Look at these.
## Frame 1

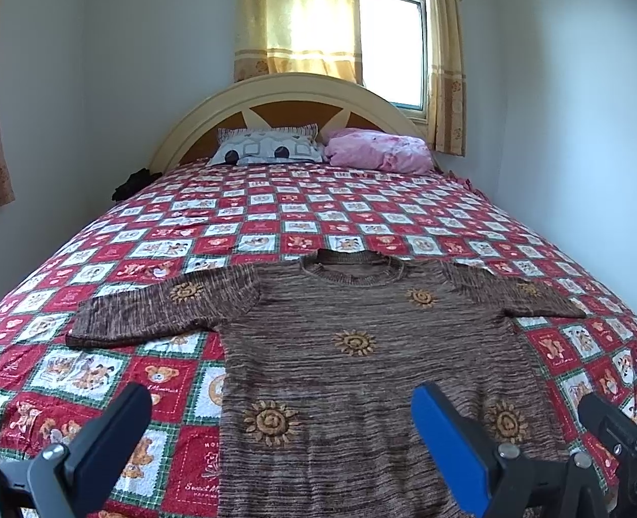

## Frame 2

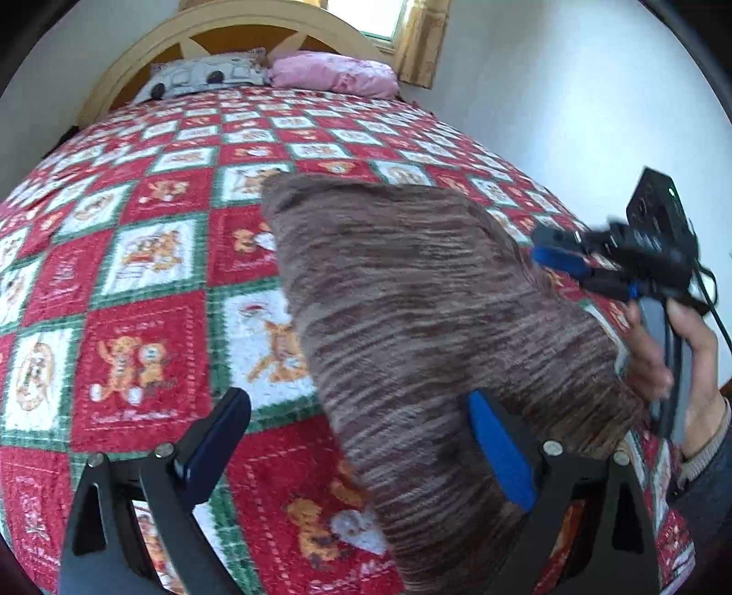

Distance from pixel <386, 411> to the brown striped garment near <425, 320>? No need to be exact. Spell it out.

Five centimetres.

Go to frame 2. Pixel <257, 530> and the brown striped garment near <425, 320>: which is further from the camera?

The brown striped garment near <425, 320>.

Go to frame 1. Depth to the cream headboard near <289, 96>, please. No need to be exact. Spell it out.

One hundred seventy-two centimetres.

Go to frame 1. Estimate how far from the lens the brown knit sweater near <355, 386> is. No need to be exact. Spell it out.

Thirty-two centimetres.

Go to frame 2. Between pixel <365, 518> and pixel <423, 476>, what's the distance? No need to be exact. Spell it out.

Four centimetres.

